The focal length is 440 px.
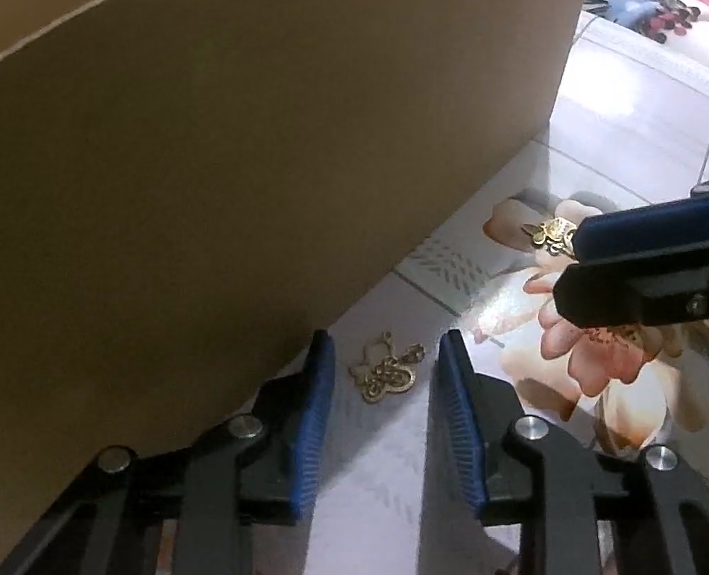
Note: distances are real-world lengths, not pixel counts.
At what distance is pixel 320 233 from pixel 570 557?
0.080 metres

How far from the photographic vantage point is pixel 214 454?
0.072 metres

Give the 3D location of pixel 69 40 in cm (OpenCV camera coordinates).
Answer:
(-3.0, -2.4, 3.3)

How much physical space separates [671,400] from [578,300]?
0.191 ft

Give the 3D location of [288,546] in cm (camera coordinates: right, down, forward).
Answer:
(-1.9, 7.2, 10.4)

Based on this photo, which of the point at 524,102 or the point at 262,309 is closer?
the point at 262,309

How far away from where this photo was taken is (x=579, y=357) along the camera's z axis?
0.127m

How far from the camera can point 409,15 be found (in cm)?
6.9

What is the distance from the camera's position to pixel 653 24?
0.217 meters

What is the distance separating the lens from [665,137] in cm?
17.2

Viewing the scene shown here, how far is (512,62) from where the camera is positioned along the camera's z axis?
4.53 inches

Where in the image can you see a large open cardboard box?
(211, 120)

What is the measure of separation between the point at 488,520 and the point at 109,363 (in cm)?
7.2

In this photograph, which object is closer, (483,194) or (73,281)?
(73,281)

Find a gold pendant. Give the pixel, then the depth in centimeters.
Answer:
[385, 368], 13.1 centimeters

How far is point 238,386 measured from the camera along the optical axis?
11.5 centimetres

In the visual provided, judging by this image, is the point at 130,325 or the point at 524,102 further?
the point at 524,102

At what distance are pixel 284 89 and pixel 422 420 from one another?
96 millimetres

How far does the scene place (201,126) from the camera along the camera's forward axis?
0.054 metres
